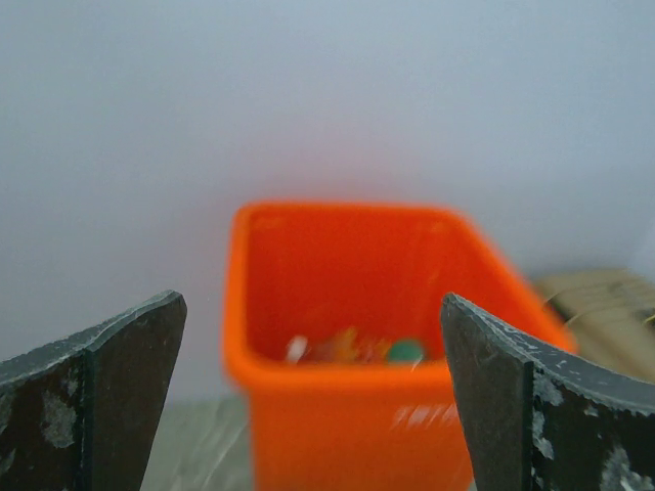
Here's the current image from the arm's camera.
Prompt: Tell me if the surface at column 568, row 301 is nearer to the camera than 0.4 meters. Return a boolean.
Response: false

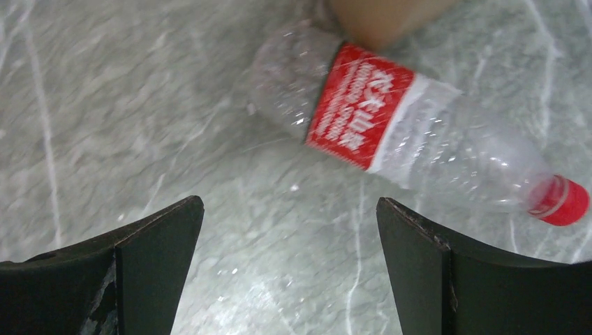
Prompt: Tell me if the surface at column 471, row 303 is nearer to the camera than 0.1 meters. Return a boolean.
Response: true

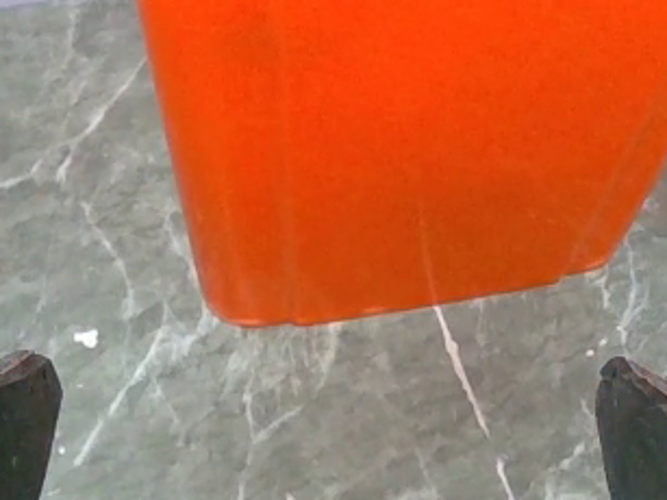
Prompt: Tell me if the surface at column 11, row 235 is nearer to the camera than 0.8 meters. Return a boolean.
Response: true

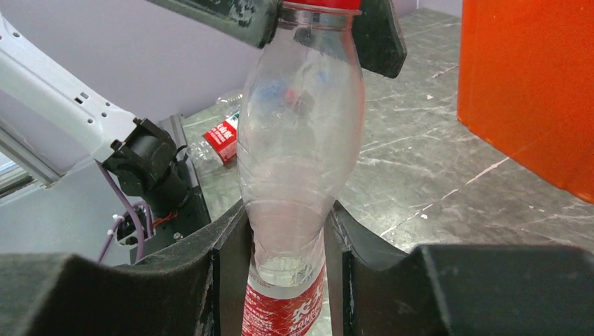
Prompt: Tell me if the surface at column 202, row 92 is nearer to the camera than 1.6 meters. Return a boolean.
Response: true

